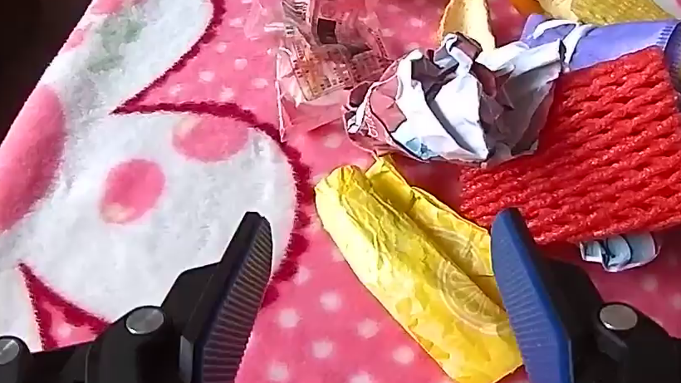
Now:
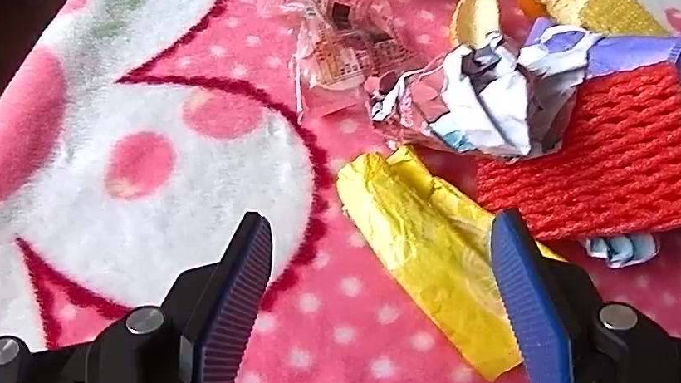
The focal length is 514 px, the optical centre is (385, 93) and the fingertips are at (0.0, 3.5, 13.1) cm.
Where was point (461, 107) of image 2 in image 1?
[415, 113]
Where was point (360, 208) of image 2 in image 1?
[335, 222]
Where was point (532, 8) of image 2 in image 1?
[524, 5]
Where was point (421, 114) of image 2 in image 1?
[382, 124]
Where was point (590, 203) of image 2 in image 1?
[577, 204]
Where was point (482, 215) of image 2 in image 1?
[462, 224]
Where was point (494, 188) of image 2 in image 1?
[476, 194]
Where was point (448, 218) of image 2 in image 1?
[426, 229]
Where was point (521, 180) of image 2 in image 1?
[503, 185]
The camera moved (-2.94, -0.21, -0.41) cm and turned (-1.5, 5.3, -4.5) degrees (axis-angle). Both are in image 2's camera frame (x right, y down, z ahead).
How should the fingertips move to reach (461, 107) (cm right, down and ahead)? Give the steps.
Match in image 1: (415, 113)
Lens distortion: small
Corrected for the turn = (415, 113) rotated by (1.5, -5.3, 4.5) degrees = (366, 100)
Disparity in x = 366 − 461 = -95 px
Pixels from centre = 366 − 385 = -19 px
Depth = (focal length × move right − pixels from centre × move ahead) ÷ disparity = (514 × (-2.94) − (-19) × (-0.41)) ÷ (-95) = (-1511.16 − 7.79) ÷ (-95) = -1518.95 ÷ (-95) = 16.0 cm
Right of the camera = (x − centre x) × depth ÷ focal length = (461 − 385) × 16.0 ÷ 514 = 2.4 cm
Down from the camera = (y − centre y) × depth ÷ focal length = (107 − 93) × 16.0 ÷ 514 = 0.4 cm
From the fingertips = (right, down, depth) − fingertips = (2.4, 0.4, 16.0) − (0.0, 3.5, 13.1) = (2.4, -3.1, 2.9) cm
Would the fingertips close on that exact spot? no
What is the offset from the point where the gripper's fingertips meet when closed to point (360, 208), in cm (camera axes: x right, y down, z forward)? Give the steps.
Match in image 1: (335, 222)
Lens distortion: small
Corrected for the turn = (335, 222) rotated by (1.5, -5.3, 4.5) degrees = (277, 203)
Disparity in x = 277 − 360 = -83 px
Pixels from centre = 277 − 385 = -108 px
Depth = (focal length × move right − pixels from centre × move ahead) ÷ disparity = (514 × (-2.94) − (-108) × (-0.41)) ÷ (-83) = (-1511.16 − 44.28) ÷ (-83) = -1555.44 ÷ (-83) = 18.7 cm
Right of the camera = (x − centre x) × depth ÷ focal length = (360 − 385) × 18.7 ÷ 514 = -0.9 cm
Down from the camera = (y − centre y) × depth ÷ focal length = (208 − 93) × 18.7 ÷ 514 = 4.2 cm
From the fingertips = (right, down, depth) − fingertips = (-0.9, 4.2, 18.7) − (0.0, 3.5, 13.1) = (-0.9, 0.7, 5.6) cm
Would the fingertips close on that exact spot? no
